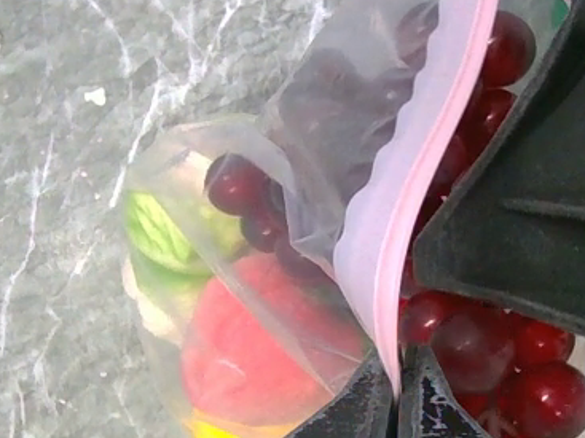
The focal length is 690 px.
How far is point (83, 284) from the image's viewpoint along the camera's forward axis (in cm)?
43.0

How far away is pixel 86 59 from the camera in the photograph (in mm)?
460

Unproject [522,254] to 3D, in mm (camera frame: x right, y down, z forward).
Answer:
(51, 8, 146)

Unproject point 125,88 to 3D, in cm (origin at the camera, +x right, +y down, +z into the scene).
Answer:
(-9.7, -7.8, 45.4)

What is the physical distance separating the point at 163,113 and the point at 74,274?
4.30 inches

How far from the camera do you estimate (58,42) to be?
0.464m

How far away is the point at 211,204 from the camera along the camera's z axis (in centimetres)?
30.9

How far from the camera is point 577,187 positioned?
0.434 ft

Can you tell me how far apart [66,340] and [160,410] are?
0.222 ft

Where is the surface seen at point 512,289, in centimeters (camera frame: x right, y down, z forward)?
(4.9, 1.5, 14.7)

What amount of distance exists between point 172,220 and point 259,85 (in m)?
0.164

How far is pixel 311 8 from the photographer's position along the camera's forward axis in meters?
0.453

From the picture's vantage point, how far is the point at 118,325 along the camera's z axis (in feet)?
1.387

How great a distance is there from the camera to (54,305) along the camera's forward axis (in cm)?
42.9

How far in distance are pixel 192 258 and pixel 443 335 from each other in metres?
0.168

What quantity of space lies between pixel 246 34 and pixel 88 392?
23.5 centimetres

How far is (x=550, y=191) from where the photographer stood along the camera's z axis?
138mm
